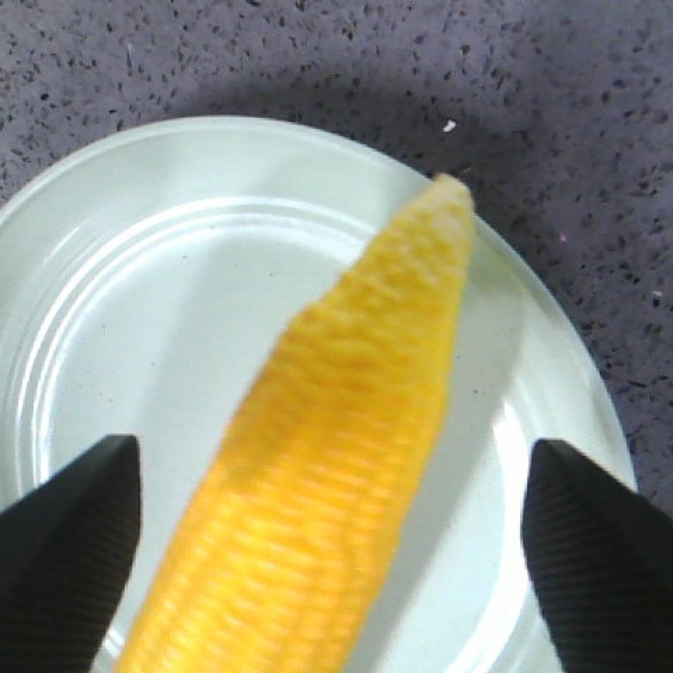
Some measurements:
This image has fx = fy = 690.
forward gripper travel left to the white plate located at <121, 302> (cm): 8.1
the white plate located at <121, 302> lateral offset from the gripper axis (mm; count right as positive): -59
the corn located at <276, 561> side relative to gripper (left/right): left
